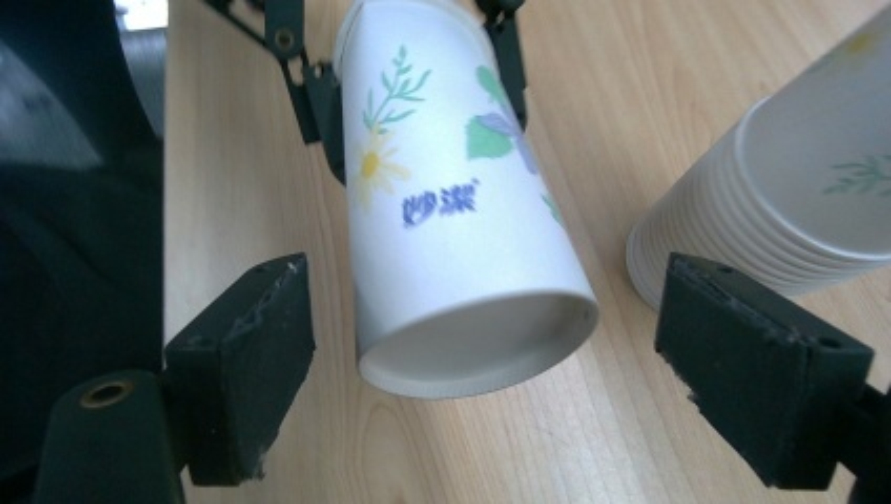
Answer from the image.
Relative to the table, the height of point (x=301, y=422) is 0.0 centimeters.
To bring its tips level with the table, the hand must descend 12.8 centimeters.
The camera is 23.4 centimeters above the table.
